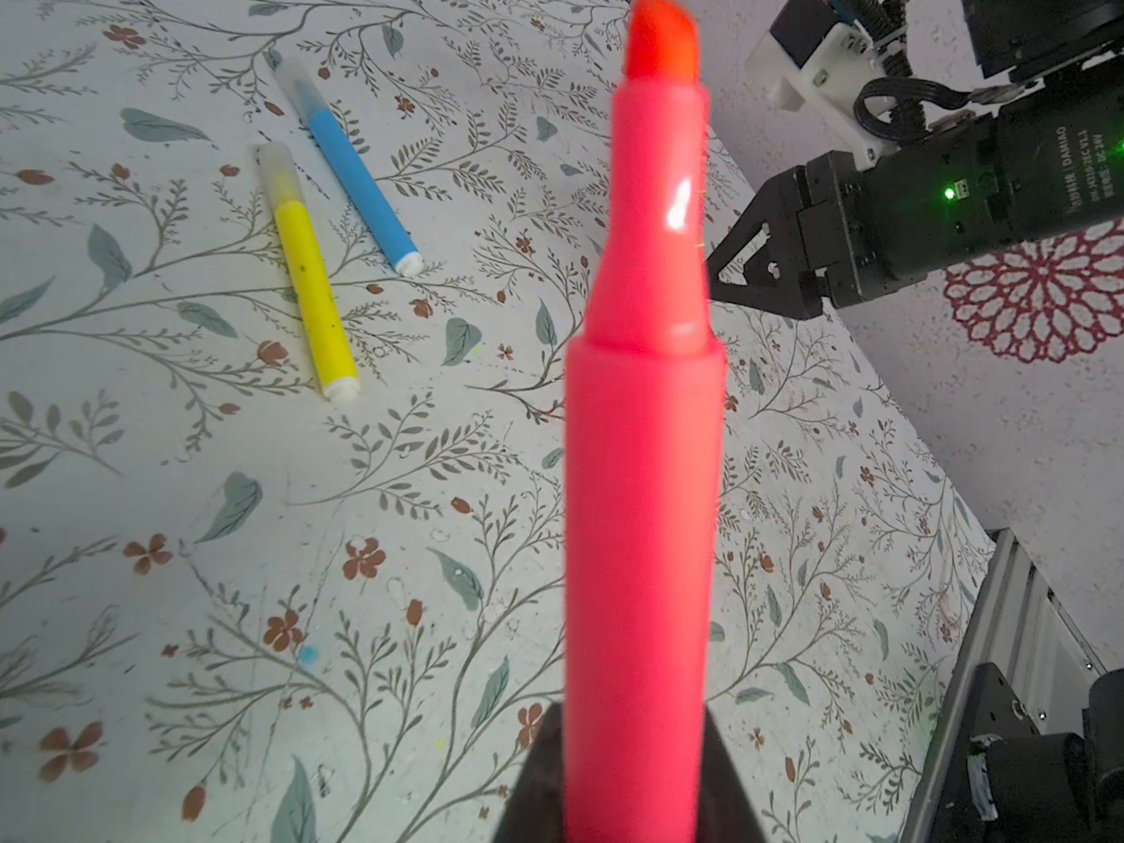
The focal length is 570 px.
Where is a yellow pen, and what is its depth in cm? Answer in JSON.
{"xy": [324, 326], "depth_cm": 25.7}
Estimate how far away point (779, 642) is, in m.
0.350
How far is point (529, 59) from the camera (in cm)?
49.6
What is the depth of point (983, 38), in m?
0.222
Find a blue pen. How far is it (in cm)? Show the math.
Location: (295, 80)
Edge pixels: (280, 57), (415, 274)
Apparent size = √((415 - 280)² + (274 - 57)²) = 256 px
Actual size ≈ 14.0 cm
Distance = focal length · actual size / apparent size = 570 · 14.0 / 256 = 31.2 cm
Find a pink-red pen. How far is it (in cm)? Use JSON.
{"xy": [648, 354], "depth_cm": 5.1}
